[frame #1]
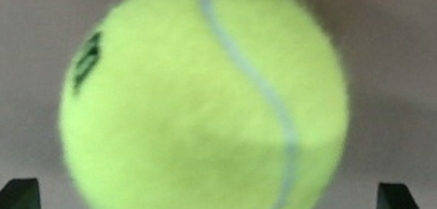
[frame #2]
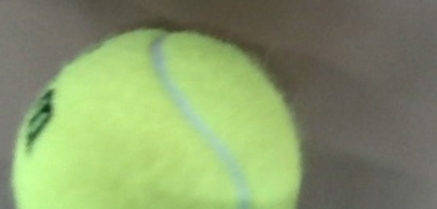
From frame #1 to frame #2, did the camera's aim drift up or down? up
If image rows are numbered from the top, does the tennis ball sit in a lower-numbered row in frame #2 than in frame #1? no
